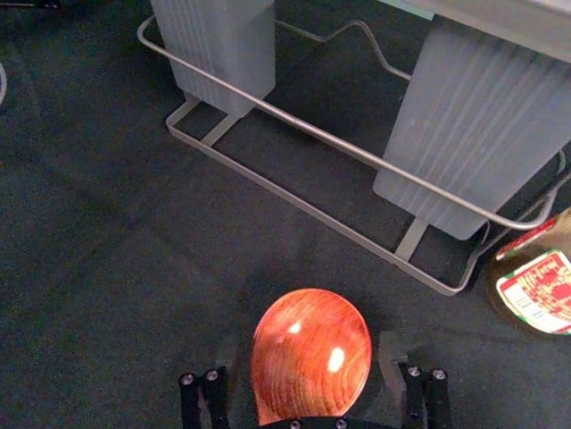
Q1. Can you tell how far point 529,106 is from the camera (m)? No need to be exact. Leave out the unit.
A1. 0.12

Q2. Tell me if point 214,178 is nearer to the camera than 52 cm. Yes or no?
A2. yes

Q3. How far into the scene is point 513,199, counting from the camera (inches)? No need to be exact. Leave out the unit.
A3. 10

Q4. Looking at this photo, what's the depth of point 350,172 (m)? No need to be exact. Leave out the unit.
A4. 0.26

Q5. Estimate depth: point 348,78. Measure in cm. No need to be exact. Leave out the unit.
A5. 32

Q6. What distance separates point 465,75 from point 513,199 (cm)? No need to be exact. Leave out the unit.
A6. 18

